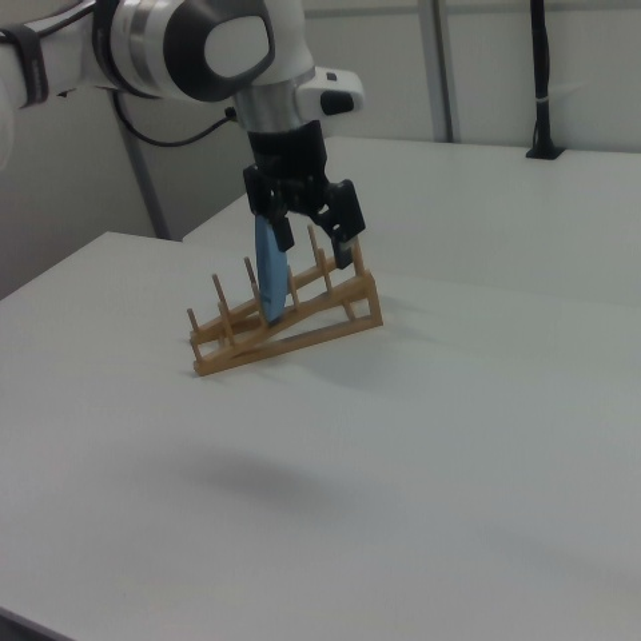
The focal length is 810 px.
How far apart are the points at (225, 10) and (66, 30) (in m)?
0.146
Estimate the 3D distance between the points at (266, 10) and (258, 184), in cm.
21.9
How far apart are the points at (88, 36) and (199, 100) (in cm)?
11.7
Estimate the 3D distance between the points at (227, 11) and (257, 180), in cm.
24.4
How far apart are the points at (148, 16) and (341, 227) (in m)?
0.275
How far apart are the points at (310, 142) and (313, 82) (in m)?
0.062
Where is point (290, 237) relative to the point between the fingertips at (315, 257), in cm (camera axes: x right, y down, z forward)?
-3.3, -2.5, 2.0
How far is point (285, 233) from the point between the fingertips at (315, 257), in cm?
4.8
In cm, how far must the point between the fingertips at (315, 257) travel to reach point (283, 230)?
5.0
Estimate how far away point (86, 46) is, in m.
0.720
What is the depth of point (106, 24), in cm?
70.7
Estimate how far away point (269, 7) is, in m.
0.734
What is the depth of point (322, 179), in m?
0.853
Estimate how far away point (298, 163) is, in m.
0.827
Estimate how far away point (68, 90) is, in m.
0.723
